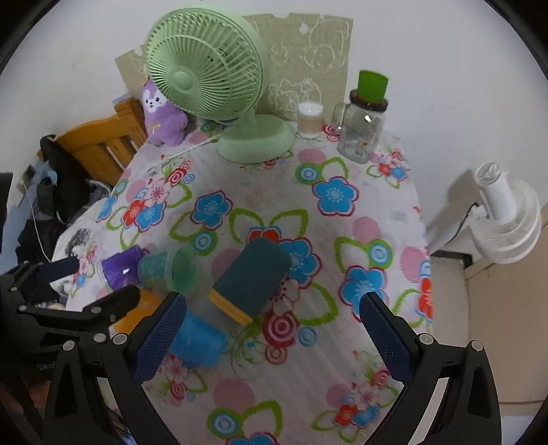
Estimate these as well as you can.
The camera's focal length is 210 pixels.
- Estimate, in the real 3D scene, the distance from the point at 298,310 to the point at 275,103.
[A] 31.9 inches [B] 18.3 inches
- B
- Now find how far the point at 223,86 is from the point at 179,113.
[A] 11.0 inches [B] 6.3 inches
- A
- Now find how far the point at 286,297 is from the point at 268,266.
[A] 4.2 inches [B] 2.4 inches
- B
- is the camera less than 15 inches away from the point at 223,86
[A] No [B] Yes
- B
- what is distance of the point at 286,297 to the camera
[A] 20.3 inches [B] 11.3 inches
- B
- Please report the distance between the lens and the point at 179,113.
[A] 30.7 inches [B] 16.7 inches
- B
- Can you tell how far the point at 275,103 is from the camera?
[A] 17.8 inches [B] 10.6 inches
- A
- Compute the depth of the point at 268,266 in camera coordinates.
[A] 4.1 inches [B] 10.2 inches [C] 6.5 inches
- B
